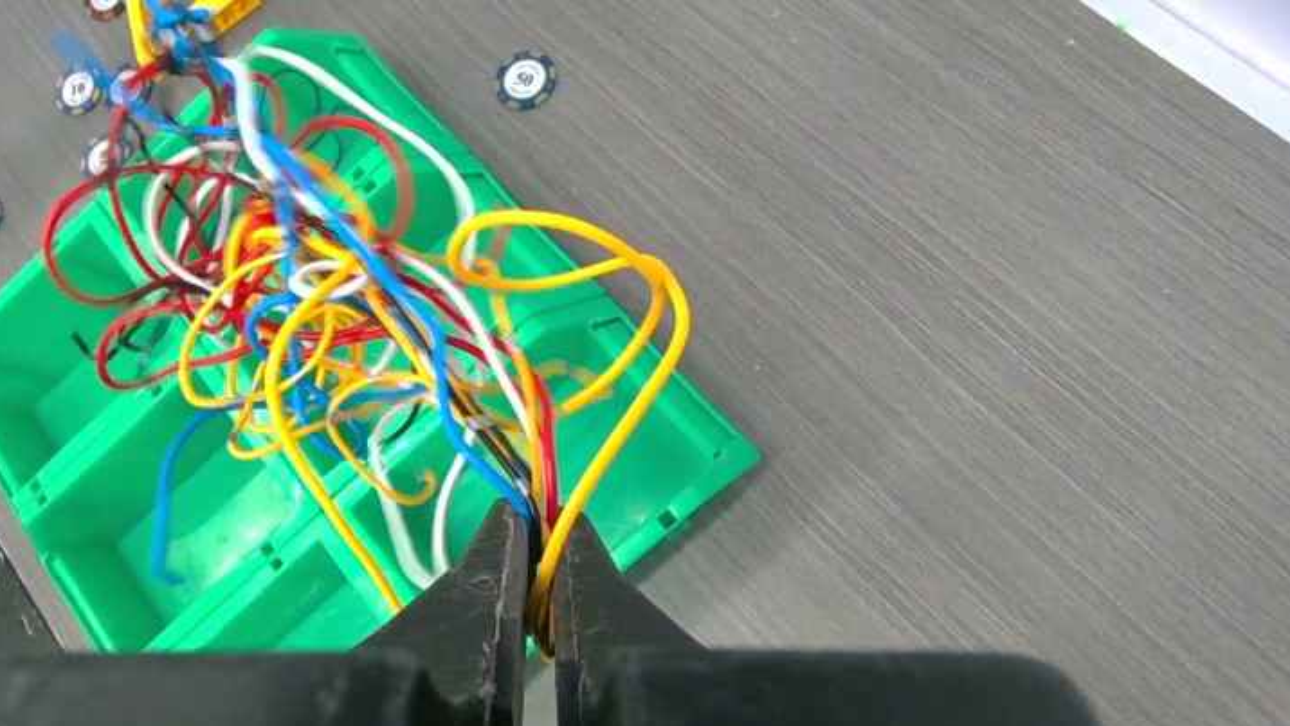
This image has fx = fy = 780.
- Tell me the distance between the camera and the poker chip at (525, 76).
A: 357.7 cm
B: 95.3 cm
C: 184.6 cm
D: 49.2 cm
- D: 49.2 cm
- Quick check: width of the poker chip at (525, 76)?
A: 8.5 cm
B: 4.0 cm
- B: 4.0 cm
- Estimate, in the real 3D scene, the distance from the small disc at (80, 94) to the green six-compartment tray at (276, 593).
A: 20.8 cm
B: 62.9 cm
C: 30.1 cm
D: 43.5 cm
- D: 43.5 cm
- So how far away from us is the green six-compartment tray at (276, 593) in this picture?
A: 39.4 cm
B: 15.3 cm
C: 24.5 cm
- A: 39.4 cm
